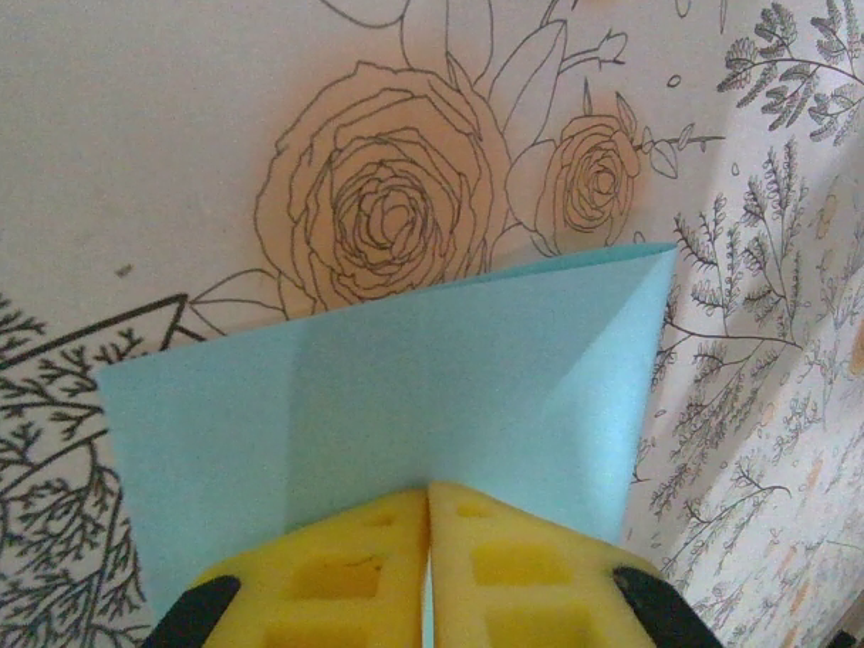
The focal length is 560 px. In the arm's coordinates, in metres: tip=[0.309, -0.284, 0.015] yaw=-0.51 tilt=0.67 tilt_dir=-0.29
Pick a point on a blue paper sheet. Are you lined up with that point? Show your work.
Blue paper sheet: pixel (502, 384)
Spot straight below the gripper: (424, 509)
Error right in the image: about 0.015 m
Error up in the image: about 0.020 m
Image right, in the arm's axes = (cos(yaw), sin(yaw)) = (cos(-0.51), sin(-0.51)) = (0.873, -0.488)
Image up, in the arm's axes = (-sin(yaw), cos(yaw)) = (0.488, 0.873)
Move = error right * image right + error up * image up = 0.015 * (0.873, -0.488) + 0.020 * (0.488, 0.873) = (0.023, 0.010) m
Goal = tip + move = (0.309, -0.284) + (0.023, 0.010) = (0.332, -0.274) m
Length of the move = sqrt(0.023^2 + 0.010^2) = 0.025 m
Lined up (within 0.02 m)? 0.025 >= 0.02, so no
